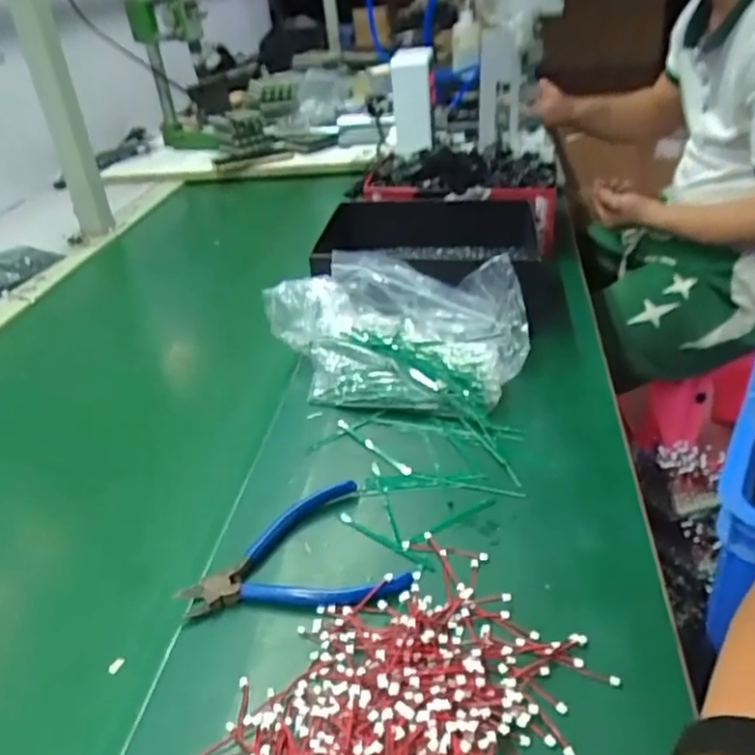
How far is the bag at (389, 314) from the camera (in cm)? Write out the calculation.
Edges: (269, 327), (528, 330)
Real span across the line of sight ≈ 23.5 cm
Span in the image = √((528 − 269)² + (330 − 327)²) = 259 px
Focal length ≈ 670 px
Distance = focal length × real span / span in the image = 670 × 23.5 / 259 = 60.8 cm
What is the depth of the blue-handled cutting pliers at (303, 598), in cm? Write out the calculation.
Edges: (179, 597), (358, 488)
Real span across the line of sight ≈ 13.8 cm
Span in the image = √((358 − 179)² + (597 − 488)²) = 210 px
Distance = focal length × real span / span in the image = 670 × 13.8 / 210 = 44.0 cm
